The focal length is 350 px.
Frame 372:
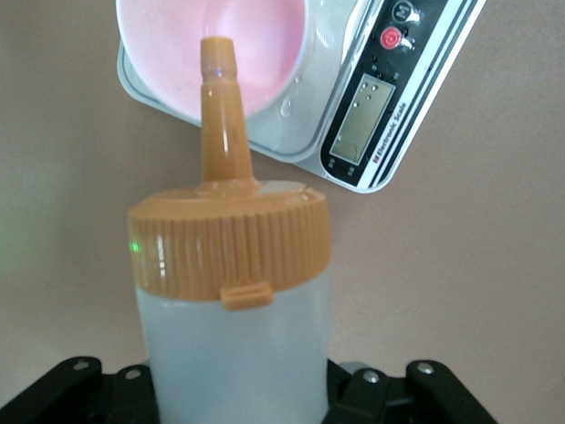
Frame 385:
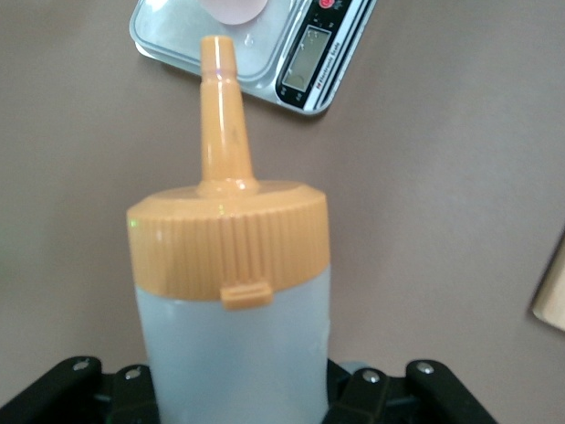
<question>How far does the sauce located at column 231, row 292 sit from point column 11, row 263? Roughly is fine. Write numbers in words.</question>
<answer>Forty-two centimetres</answer>
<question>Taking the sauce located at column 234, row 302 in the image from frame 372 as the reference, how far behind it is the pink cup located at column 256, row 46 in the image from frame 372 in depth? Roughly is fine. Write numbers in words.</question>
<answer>Thirteen centimetres</answer>
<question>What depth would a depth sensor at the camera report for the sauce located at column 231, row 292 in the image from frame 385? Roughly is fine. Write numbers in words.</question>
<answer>Seven centimetres</answer>
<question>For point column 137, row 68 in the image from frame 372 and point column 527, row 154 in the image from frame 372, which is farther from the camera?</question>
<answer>Point column 527, row 154 in the image from frame 372</answer>
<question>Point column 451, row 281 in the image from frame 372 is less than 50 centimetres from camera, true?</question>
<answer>Yes</answer>
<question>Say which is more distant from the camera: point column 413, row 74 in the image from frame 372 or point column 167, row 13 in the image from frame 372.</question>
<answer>Point column 413, row 74 in the image from frame 372</answer>
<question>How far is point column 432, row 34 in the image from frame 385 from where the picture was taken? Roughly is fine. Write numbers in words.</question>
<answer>Twenty-nine centimetres</answer>
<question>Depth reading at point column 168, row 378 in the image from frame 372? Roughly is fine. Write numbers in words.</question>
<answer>Nine centimetres</answer>
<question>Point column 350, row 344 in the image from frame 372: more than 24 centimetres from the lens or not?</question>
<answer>Yes</answer>
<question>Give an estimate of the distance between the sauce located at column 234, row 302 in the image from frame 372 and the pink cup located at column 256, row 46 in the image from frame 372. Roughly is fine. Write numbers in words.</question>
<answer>Eighteen centimetres</answer>
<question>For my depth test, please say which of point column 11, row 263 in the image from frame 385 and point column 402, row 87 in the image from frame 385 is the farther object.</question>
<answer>Point column 11, row 263 in the image from frame 385</answer>
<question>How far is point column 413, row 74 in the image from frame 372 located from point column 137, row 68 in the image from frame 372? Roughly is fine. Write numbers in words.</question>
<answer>Sixteen centimetres</answer>
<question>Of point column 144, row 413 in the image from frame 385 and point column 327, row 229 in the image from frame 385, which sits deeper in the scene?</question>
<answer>Point column 327, row 229 in the image from frame 385</answer>
